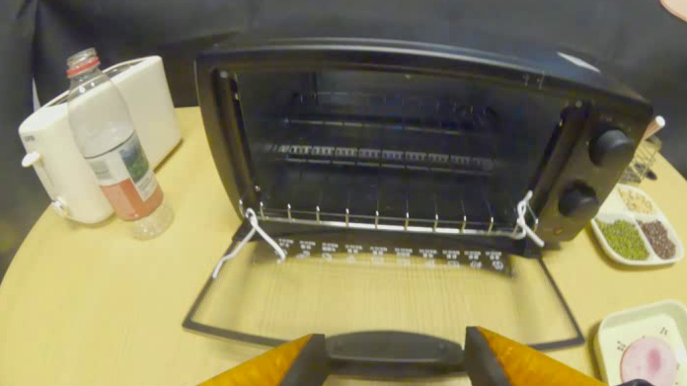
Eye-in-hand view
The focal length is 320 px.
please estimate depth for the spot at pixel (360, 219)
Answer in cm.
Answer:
27.4cm
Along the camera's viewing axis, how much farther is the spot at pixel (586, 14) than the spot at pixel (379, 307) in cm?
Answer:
11.0cm
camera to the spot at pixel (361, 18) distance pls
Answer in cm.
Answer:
43.5cm
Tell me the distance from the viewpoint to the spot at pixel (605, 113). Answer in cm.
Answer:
15.9cm
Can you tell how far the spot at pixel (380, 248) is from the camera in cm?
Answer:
28.4cm
